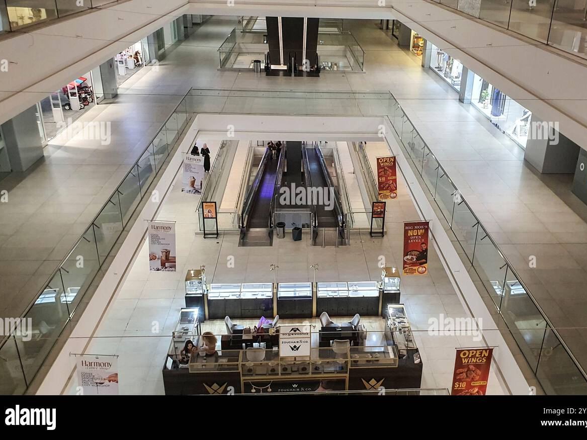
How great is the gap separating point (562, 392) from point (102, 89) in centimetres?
1504

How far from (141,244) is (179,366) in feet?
8.17

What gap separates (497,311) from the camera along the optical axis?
6716 mm

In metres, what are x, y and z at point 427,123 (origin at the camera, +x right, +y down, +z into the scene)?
(3.99, -2.88, 14.73)

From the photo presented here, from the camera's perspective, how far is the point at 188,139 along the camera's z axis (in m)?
13.8

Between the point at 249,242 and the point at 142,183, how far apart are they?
6.33m

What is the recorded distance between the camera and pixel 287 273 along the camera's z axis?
549 inches

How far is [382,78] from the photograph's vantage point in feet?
62.5

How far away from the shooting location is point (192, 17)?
29325 mm

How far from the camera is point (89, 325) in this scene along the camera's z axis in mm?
6791

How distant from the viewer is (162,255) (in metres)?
9.61

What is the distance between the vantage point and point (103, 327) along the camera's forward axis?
1217cm

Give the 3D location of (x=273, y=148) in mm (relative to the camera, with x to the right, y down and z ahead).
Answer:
(-954, -3429, 23753)

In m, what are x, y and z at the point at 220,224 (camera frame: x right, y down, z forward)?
(-2.35, 0.15, 16.16)

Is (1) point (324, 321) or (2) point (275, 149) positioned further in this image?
(2) point (275, 149)

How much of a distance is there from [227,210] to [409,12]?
28.1ft

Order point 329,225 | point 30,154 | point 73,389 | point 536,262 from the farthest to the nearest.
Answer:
1. point 329,225
2. point 30,154
3. point 536,262
4. point 73,389

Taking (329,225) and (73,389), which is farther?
(329,225)

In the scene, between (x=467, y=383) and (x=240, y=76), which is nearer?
(x=467, y=383)

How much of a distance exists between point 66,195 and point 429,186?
7.32 meters

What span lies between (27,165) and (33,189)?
134cm

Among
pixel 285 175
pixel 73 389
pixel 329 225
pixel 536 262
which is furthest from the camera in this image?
pixel 285 175

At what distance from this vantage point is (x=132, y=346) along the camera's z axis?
1119 cm
